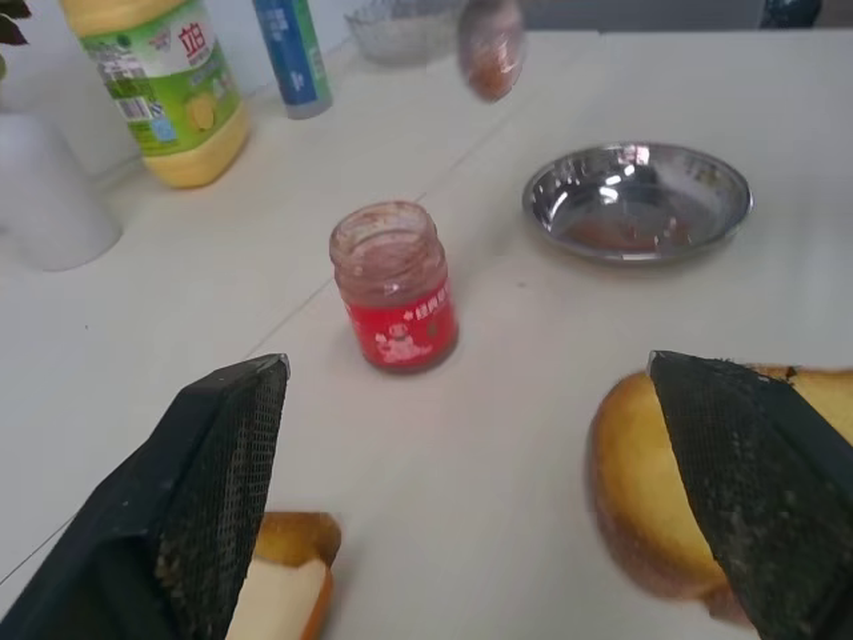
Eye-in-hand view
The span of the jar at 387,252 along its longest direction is 90 mm.
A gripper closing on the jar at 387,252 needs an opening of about 54 mm.
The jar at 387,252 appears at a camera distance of 253 mm.
